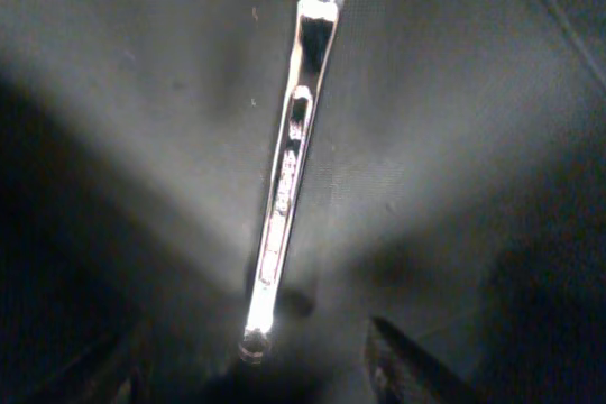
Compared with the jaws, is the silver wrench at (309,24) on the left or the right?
right

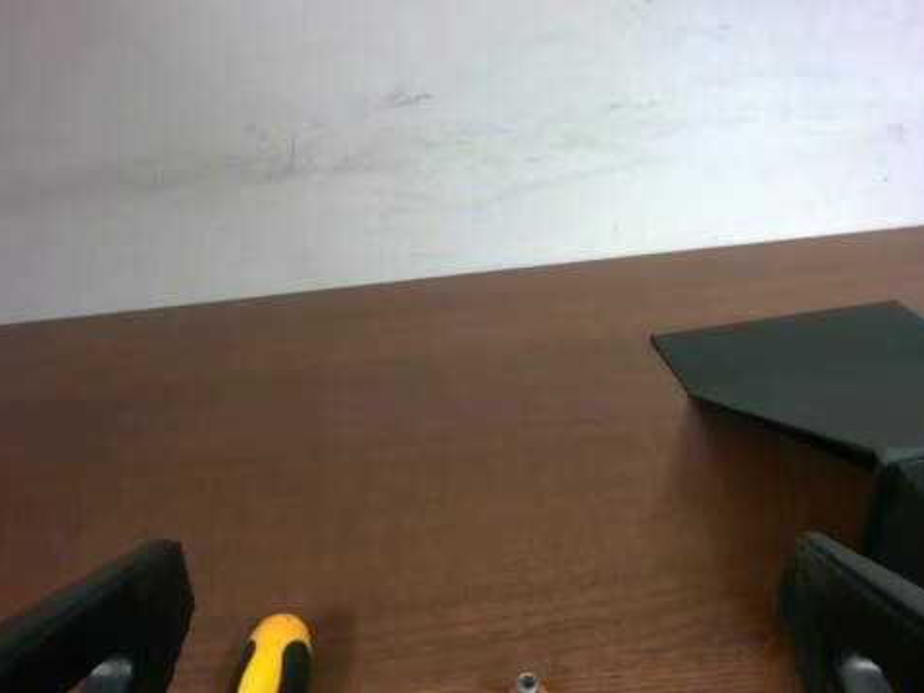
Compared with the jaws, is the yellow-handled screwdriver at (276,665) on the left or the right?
left

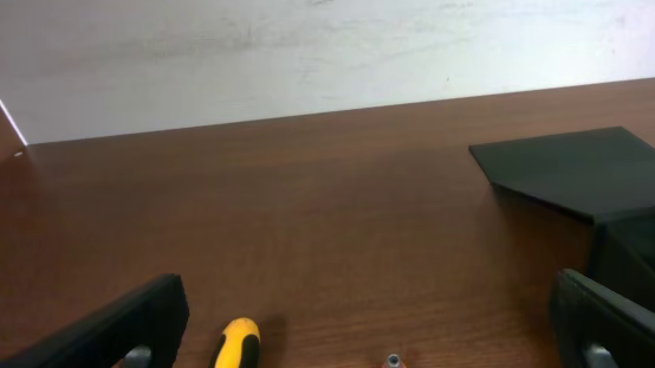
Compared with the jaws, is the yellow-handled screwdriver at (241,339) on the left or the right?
left

